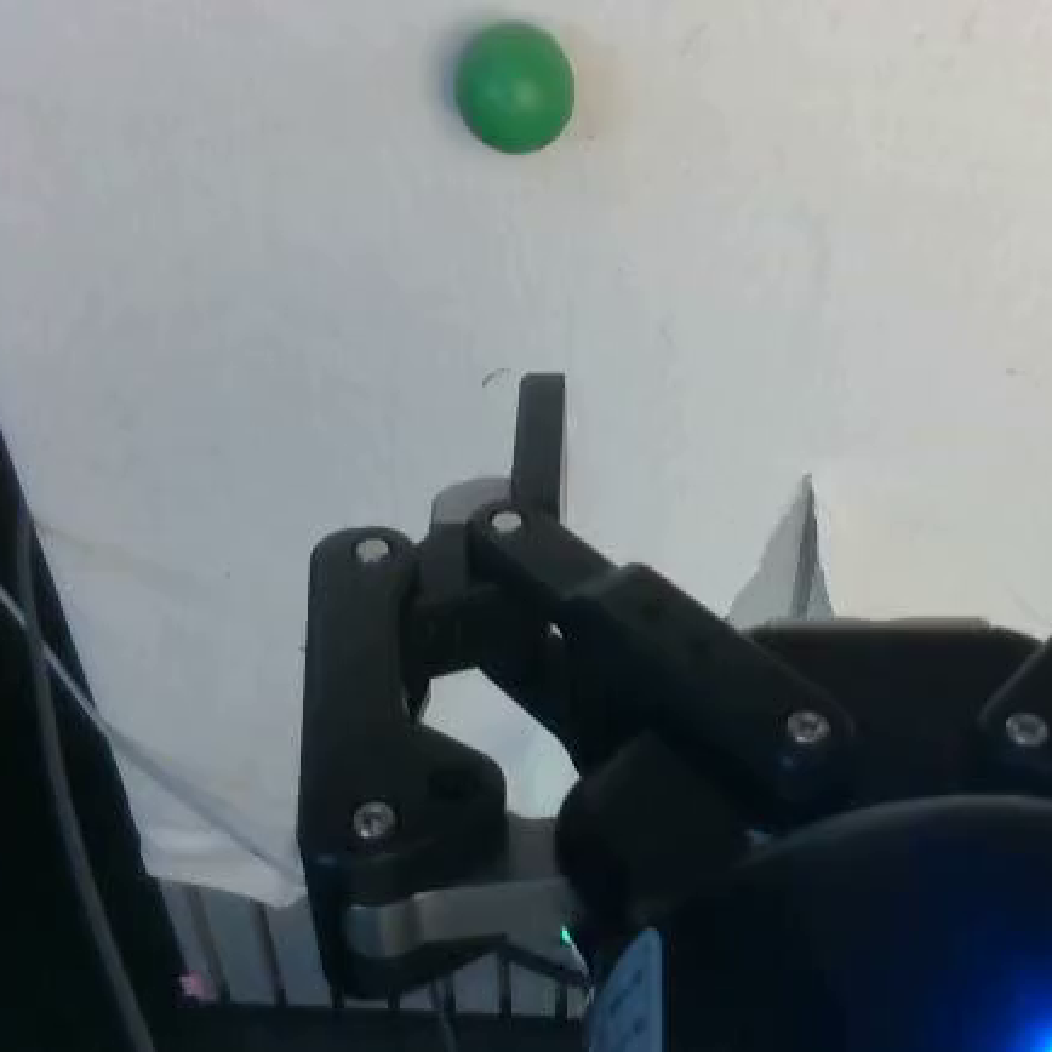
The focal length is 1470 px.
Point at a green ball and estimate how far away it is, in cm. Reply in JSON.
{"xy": [517, 73], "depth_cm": 50.6}
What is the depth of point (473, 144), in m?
0.56
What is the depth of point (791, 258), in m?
0.60
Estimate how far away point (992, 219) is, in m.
0.58
